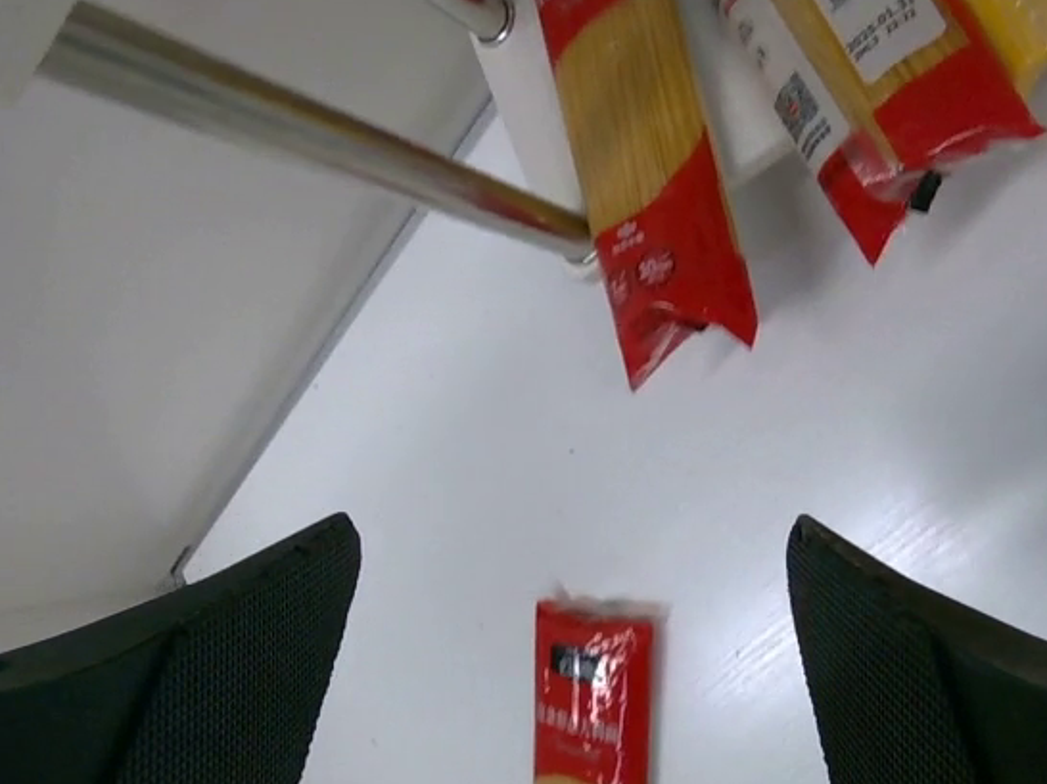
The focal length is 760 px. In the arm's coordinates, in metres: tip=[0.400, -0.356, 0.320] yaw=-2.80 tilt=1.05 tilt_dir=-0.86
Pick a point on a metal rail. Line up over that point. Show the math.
Metal rail: at (106, 56)
Spot straight below the gripper: (882, 500)
Gap right in the picture ~ -0.115 m
Gap up in the picture ~ 0.113 m
Picture right, in the arm's axes = (cos(yaw), sin(yaw)) = (cos(-2.80), sin(-2.80)) = (-0.942, -0.335)
Picture up, in the arm's axes = (-sin(yaw), cos(yaw)) = (0.335, -0.942)
Move = gap right * picture right + gap up * picture up = -0.115 * (-0.942, -0.335) + 0.113 * (0.335, -0.942) = (0.146, -0.068) m
New position = tip + move = (0.400, -0.356) + (0.146, -0.068) = (0.546, -0.424) m
Length of the move = sqrt(0.146**2 + (-0.068)**2) = 0.161 m
Lined up before moving (within 0.02 m)? 0.161 >= 0.02, so no
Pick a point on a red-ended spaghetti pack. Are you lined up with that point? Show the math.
Red-ended spaghetti pack: at (612, 33)
Spot straight below the gripper: (882, 500)
Gap right in the picture ~ -0.107 m
Gap up in the picture ~ 0.239 m
Picture right, in the arm's axes = (cos(yaw), sin(yaw)) = (cos(-2.80), sin(-2.80)) = (-0.942, -0.335)
Picture up, in the arm's axes = (-sin(yaw), cos(yaw)) = (0.335, -0.942)
Move = gap right * picture right + gap up * picture up = -0.107 * (-0.942, -0.335) + 0.239 * (0.335, -0.942) = (0.181, -0.189) m
New position = tip + move = (0.400, -0.356) + (0.181, -0.189) = (0.581, -0.545) m
Length of the move = sqrt(0.181**2 + (-0.189)**2) = 0.262 m
Lined up (within 0.02 m)? 0.262 >= 0.02, so no
